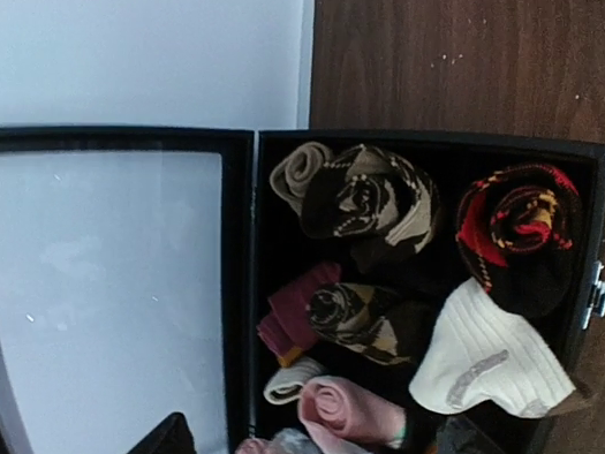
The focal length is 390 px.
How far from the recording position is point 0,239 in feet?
0.70

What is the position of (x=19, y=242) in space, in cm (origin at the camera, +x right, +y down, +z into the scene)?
(-19.9, 1.0, 22.3)

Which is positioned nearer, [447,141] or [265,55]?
[447,141]

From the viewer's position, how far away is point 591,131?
18.2cm

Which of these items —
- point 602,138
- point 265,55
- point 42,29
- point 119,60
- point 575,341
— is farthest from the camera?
point 265,55

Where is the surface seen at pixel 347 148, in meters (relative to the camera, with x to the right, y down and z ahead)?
(0.028, -0.049, 0.238)

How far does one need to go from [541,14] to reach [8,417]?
48.7cm

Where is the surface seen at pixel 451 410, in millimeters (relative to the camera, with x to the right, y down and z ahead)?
(77, 95, 176)

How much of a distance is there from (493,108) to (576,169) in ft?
0.35

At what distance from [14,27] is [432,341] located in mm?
341

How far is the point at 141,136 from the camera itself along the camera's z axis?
0.847 ft

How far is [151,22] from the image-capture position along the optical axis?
0.27 meters

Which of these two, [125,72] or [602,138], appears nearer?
[602,138]

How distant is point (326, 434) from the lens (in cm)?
23.6

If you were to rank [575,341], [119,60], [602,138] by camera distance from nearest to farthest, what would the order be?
[575,341] < [602,138] < [119,60]

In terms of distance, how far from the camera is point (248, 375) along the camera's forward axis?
0.34 meters

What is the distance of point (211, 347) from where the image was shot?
341mm

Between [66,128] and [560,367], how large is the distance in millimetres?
305

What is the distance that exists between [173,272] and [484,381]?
9.65 inches

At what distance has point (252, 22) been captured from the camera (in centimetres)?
32.3

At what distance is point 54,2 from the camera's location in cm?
21.3

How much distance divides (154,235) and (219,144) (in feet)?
0.29

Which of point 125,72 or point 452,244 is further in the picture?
point 125,72
